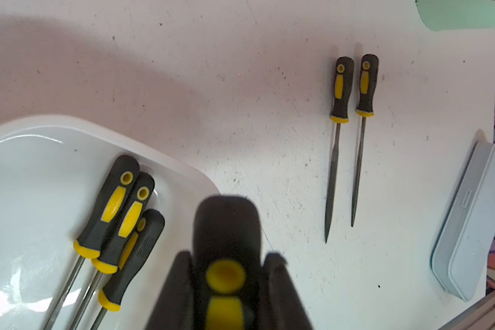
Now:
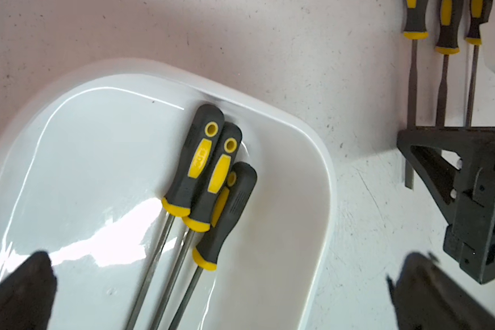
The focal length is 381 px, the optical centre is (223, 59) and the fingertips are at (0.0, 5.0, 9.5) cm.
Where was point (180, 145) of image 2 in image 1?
[96, 192]
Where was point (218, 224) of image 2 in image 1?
[125, 266]
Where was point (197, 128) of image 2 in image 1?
[113, 176]
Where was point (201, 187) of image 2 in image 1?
[112, 231]
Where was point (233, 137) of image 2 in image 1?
[146, 185]
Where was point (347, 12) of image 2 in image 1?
[256, 82]
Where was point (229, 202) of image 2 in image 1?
[137, 246]
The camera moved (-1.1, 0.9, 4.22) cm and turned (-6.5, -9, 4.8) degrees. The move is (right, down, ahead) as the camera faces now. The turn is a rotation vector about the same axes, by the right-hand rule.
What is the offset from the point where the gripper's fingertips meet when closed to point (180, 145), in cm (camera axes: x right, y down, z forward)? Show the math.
Same point in image 1: (96, 192)
Lens distortion: small
Without the rotation = (96, 192) rotated by (6.5, 9, -4.8) degrees = (172, 148)
Disparity in x = 172 - 180 = -8 px, too small to triangulate
Estimated depth ~ 22.8 cm
Right of the camera ~ -2.6 cm
Down from the camera ~ 4.8 cm
From the fingertips = (right, down, depth) - fingertips = (-2.6, 4.8, 22.8) - (0.0, 5.0, 9.5) = (-2.6, -0.2, 13.3) cm
Between the fingers? no
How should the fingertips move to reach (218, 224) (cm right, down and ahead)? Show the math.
Same point in image 1: (125, 266)
Lens distortion: small, but non-square pixels can throw off triangulation
Estimated depth ~ 22.5 cm
Right of the camera ~ -0.3 cm
Down from the camera ~ 9.1 cm
From the fingertips = (right, down, depth) - fingertips = (-0.3, 9.1, 22.5) - (0.0, 5.0, 9.5) = (-0.3, 4.1, 13.0) cm
Between the fingers? no
